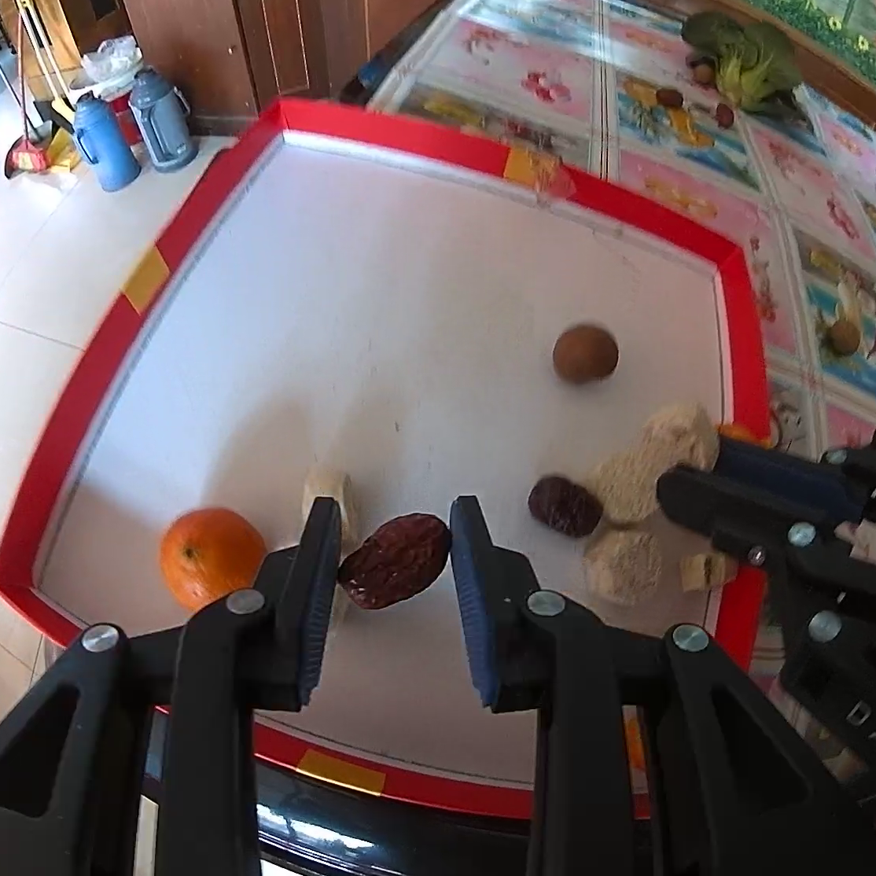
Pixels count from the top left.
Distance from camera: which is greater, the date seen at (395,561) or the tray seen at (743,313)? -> The tray.
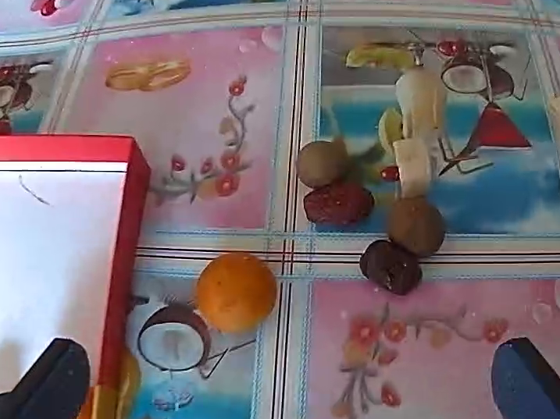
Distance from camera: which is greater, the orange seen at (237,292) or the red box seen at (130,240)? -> The red box.
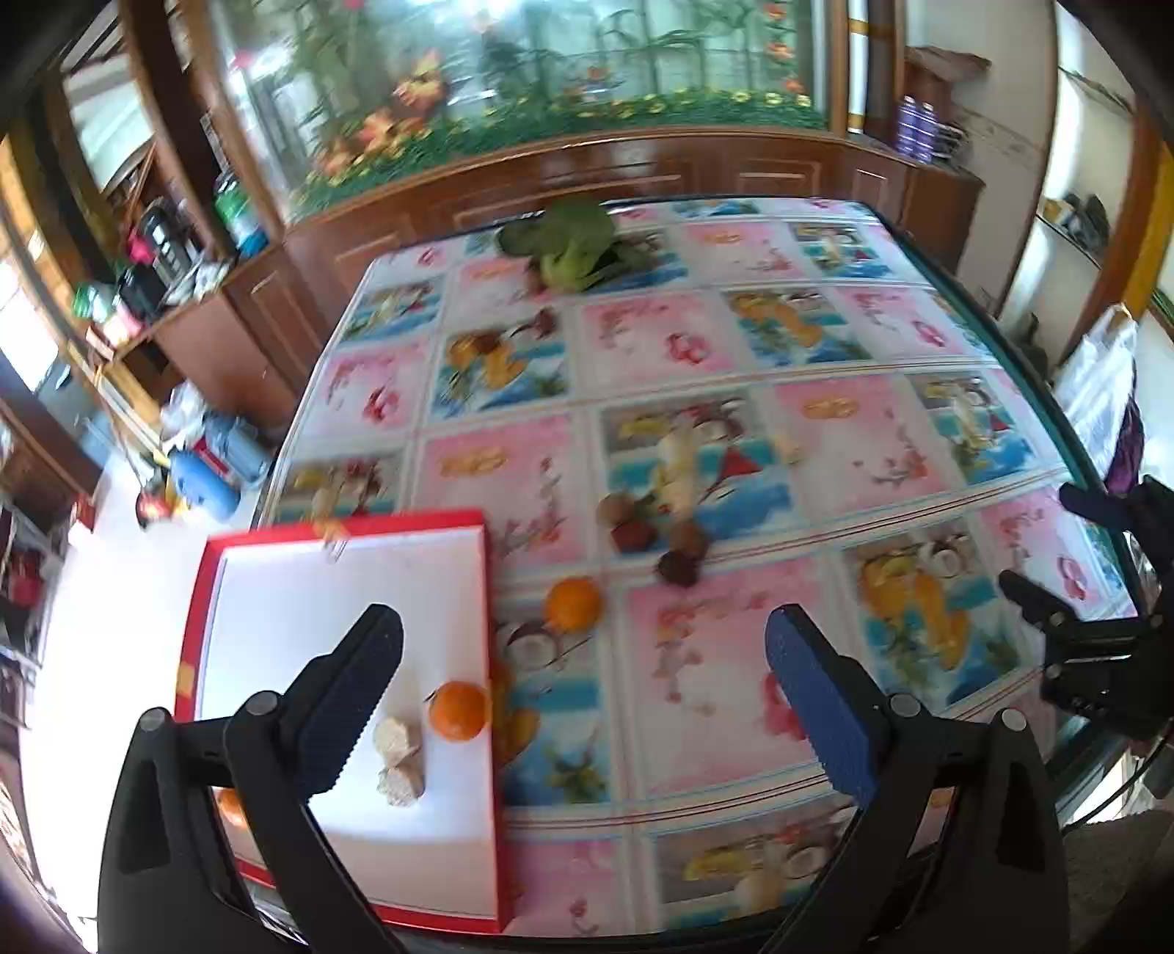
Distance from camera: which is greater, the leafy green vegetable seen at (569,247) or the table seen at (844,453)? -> The leafy green vegetable.
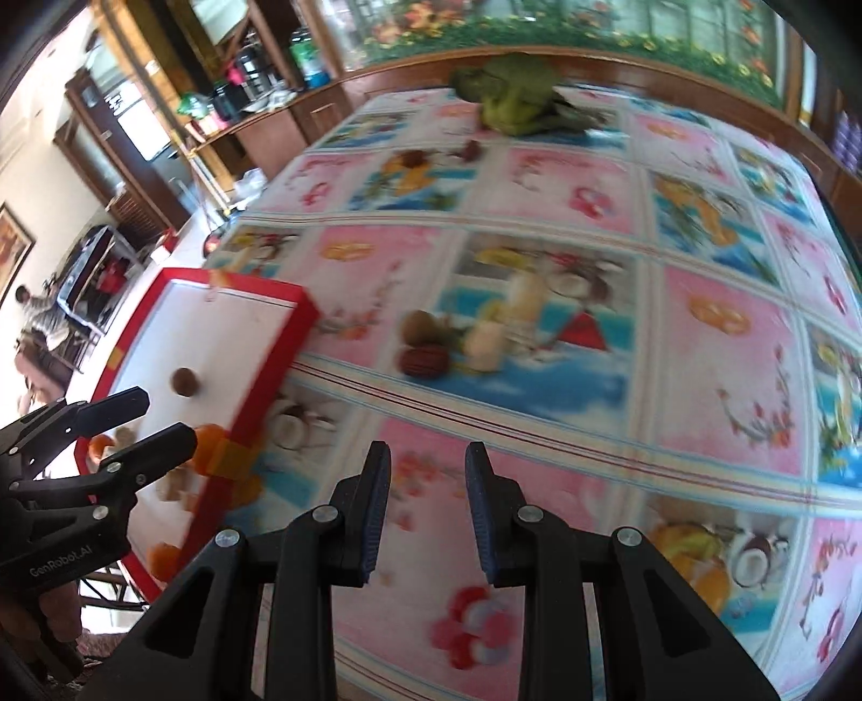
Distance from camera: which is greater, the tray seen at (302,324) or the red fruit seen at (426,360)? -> The tray.
